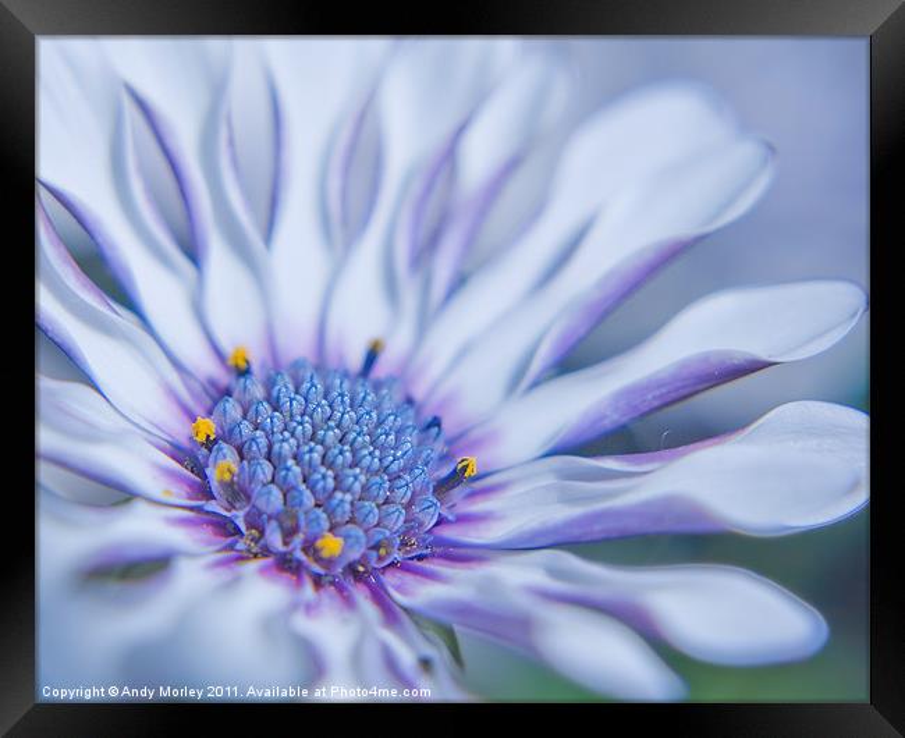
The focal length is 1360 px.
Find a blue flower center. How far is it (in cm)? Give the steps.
Location: (326, 467)
Edges: (195, 428), (440, 503)
Size in pixels = √((440 - 195)² + (503 - 428)²) = 256 px
True size ≈ 1.5 cm
Distance from the camera = focal length × true size / size in pixels = 1360 × 1.5 / 256 = 8.0 cm
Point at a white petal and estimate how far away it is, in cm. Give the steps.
Location: (681, 486)
Edges: (439, 528), (865, 457)
Size in pixels = √((865 - 439)² + (528 - 457)²) = 432 px
True size ≈ 2.6 cm
Distance from the camera = focal length × true size / size in pixels = 1360 × 2.6 / 432 = 8.2 cm
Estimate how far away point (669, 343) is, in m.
0.083
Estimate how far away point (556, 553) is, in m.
0.081
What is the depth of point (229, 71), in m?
0.083
